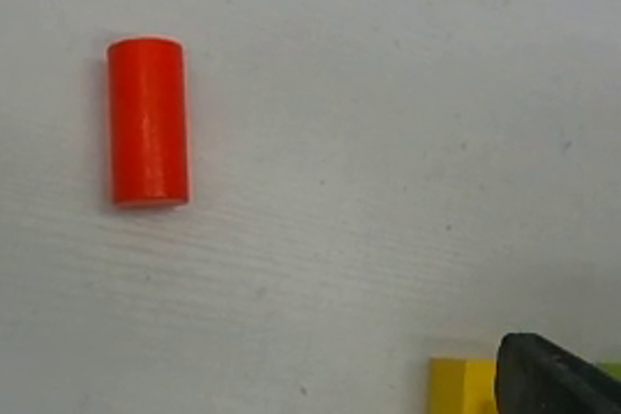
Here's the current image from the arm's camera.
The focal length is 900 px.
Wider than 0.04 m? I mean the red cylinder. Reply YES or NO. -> NO
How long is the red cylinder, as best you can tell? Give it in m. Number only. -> 0.052
